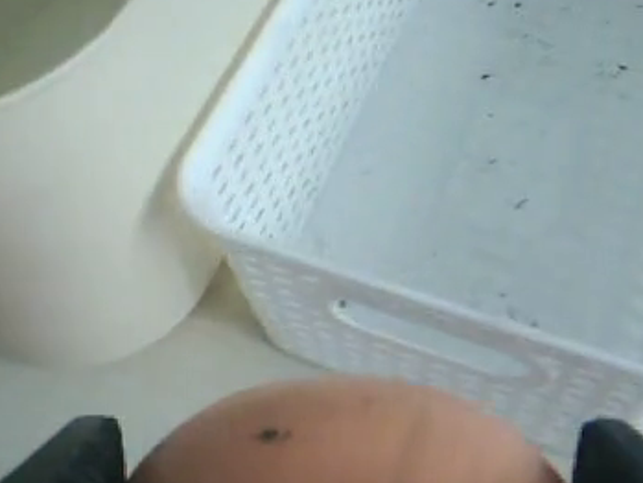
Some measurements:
- How far back from the lens is the spot at pixel (583, 117), in m?
= 0.334
- Work out how far the spot at pixel (74, 201) is from the camera's viewpoint. [m]
= 0.217
- please estimate depth for the spot at pixel (321, 172)
[m]
= 0.328
- How long would a straight line from the spot at pixel (437, 233) to the spot at pixel (583, 117) be, in m?
= 0.074
